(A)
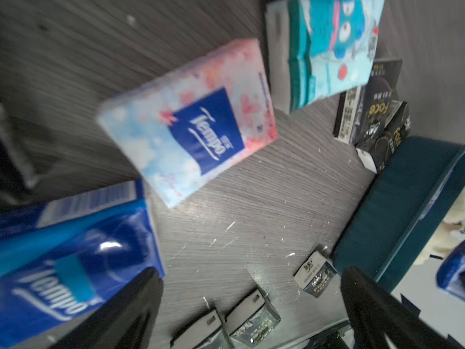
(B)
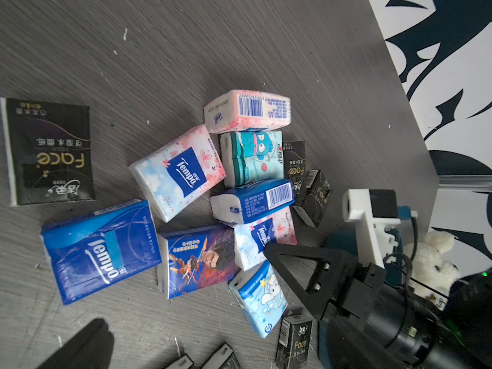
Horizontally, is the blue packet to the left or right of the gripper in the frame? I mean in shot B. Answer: Left
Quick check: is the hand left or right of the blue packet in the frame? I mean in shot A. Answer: Right
